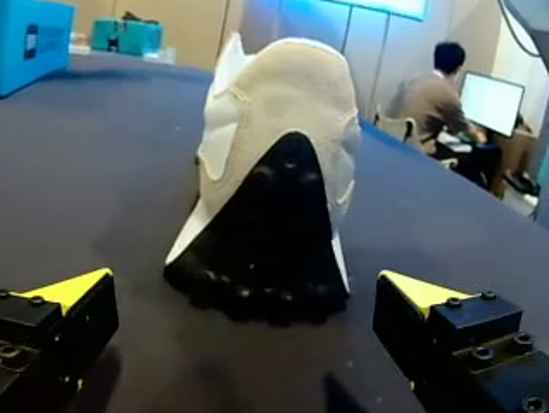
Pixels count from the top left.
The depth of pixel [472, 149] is 2.10 metres.
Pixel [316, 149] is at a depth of 0.14 metres.
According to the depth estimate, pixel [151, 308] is 0.15 metres from the camera.
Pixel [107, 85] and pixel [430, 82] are 1.96 metres apart.
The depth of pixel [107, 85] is 0.56 metres.
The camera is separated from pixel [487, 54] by 2.47 metres.
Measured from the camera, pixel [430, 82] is 1.98 metres away.
